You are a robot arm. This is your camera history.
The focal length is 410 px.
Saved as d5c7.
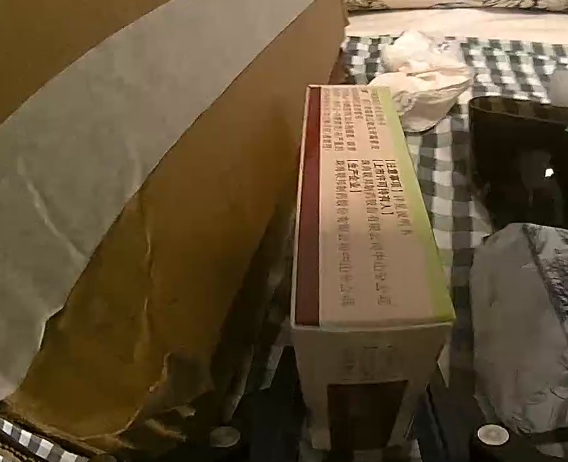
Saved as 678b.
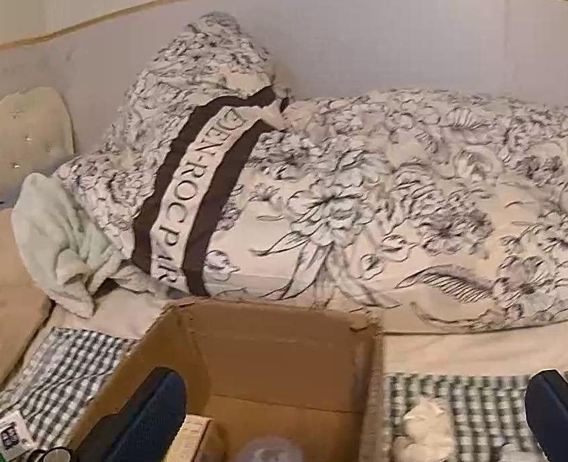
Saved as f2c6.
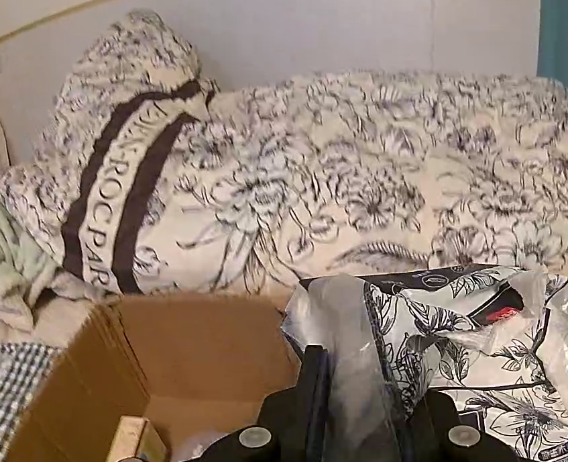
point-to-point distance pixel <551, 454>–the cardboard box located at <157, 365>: 42.1 cm
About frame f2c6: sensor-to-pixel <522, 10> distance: 95.4 cm
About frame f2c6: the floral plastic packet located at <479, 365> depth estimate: 10.8 cm
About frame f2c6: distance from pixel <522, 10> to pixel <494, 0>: 9.3 cm
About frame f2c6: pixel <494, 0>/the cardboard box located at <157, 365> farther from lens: pixel <494, 0>
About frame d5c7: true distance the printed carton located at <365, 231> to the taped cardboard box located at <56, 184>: 6.1 cm
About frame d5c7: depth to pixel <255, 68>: 13.4 cm
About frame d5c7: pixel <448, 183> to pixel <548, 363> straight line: 11.6 cm
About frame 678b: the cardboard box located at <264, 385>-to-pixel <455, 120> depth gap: 24.8 cm
